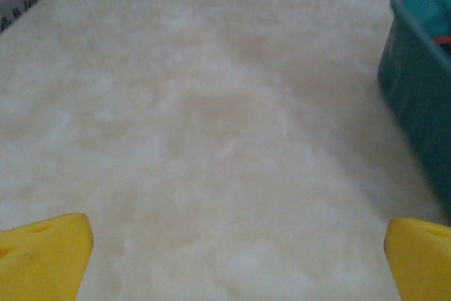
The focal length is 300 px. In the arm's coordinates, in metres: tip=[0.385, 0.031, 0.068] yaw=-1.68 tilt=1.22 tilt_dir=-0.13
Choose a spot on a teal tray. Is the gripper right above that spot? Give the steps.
Teal tray: at (430, 82)
Going straight down, the gripper lands at: (233, 284)
Offset right in the image ≈ 0.098 m
Offset up in the image ≈ 0.077 m
Image right, in the arm's axes = (cos(yaw), sin(yaw)) = (cos(-1.68), sin(-1.68)) = (-0.109, -0.994)
Image up, in the arm's axes = (-sin(yaw), cos(yaw)) = (0.994, -0.109)
Move = offset right * image right + offset up * image up = 0.098 * (-0.109, -0.994) + 0.077 * (0.994, -0.109) = (0.066, -0.106) m
New position = tip + move = (0.385, 0.031) + (0.066, -0.106) = (0.451, -0.075) m
Length of the move = sqrt(0.066^2 + (-0.106)^2) = 0.125 m
Lined up (within 0.02 m)? 0.125 >= 0.02, so no
